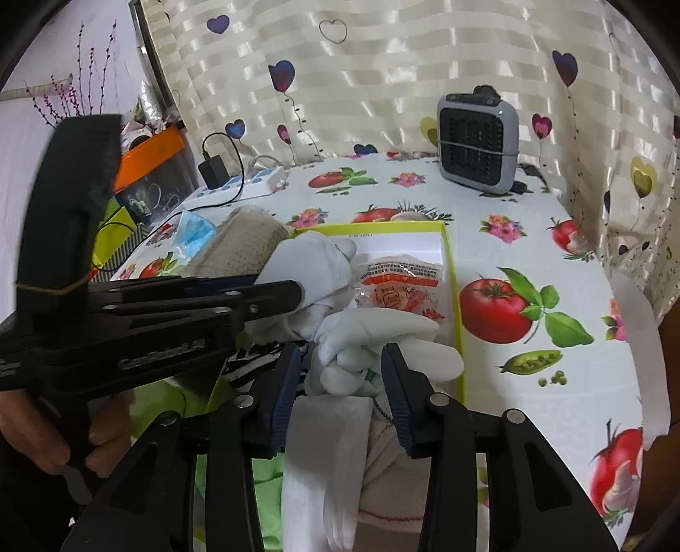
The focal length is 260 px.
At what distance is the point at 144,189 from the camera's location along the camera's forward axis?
51.5cm

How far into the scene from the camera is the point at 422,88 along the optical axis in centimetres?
33.4

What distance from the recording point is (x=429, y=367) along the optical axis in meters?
0.117

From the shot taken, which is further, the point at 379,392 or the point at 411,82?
the point at 411,82

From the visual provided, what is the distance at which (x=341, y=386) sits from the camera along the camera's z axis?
0.125 meters

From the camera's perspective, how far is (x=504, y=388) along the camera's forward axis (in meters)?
0.139

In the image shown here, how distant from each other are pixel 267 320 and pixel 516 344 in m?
0.176

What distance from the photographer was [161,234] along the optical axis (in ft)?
1.562

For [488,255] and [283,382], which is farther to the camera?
[488,255]

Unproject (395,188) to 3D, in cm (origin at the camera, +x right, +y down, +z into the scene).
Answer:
(8.3, -14.0, 35.6)

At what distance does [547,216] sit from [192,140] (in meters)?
0.782

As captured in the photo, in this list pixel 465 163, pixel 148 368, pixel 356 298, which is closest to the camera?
pixel 148 368

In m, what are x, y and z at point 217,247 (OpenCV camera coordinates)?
(-0.110, -0.034, 0.218)

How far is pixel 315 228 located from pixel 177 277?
0.481 ft

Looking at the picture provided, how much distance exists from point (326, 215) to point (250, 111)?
33.9 centimetres

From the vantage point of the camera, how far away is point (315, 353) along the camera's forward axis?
0.460 ft

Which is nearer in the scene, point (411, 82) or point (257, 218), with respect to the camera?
point (257, 218)

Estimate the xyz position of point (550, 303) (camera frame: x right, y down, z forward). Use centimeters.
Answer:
(18.1, 1.6, 16.9)

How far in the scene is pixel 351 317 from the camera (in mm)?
139

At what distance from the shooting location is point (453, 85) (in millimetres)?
311

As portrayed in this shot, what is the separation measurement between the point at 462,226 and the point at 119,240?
0.702 meters

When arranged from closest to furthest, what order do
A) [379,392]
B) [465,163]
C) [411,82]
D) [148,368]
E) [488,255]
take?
[148,368] → [379,392] → [488,255] → [465,163] → [411,82]

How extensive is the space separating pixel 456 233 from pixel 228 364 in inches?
9.72
